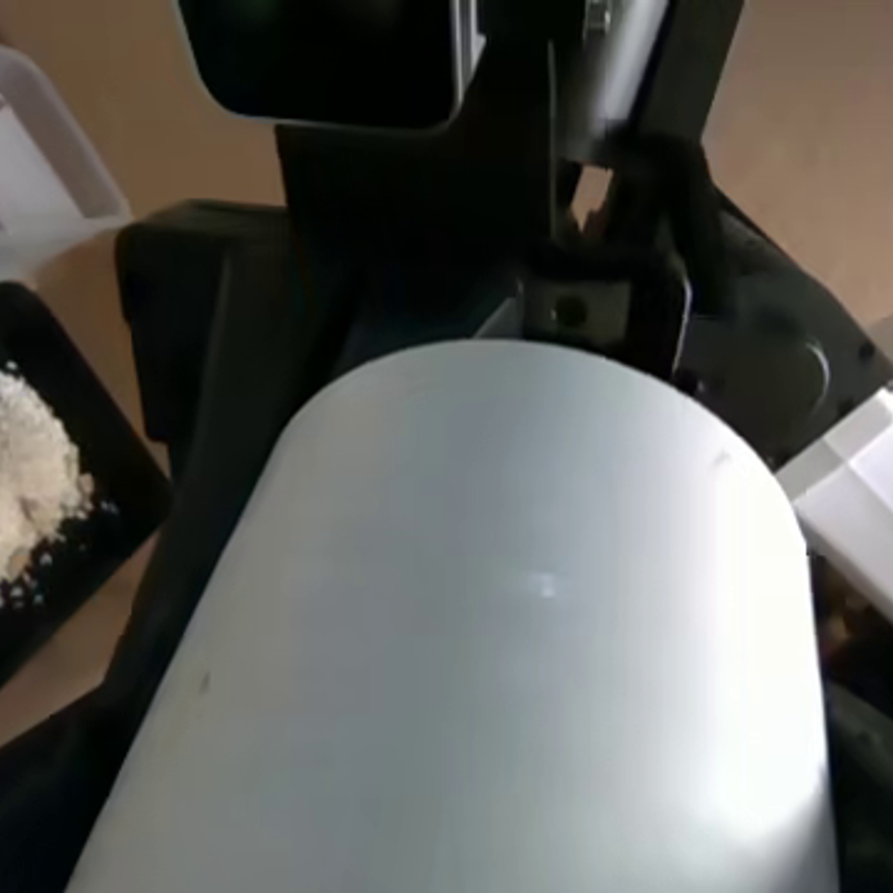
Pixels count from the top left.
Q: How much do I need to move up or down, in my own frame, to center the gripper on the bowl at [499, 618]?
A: up by 2.8 centimeters
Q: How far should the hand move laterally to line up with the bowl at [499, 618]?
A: right by 0.5 centimeters
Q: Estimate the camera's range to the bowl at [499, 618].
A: approximately 7.0 centimeters
